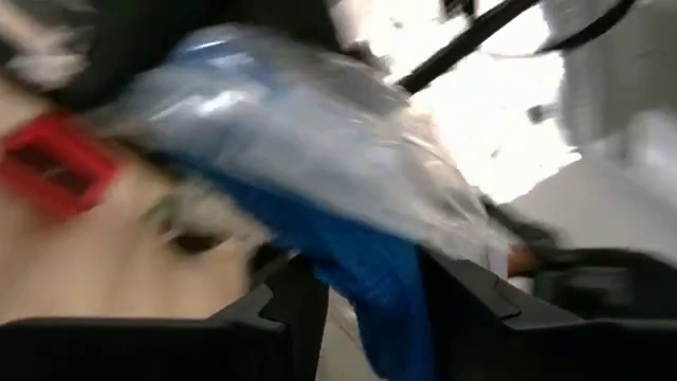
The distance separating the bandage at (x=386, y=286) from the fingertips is 0.9 inches.
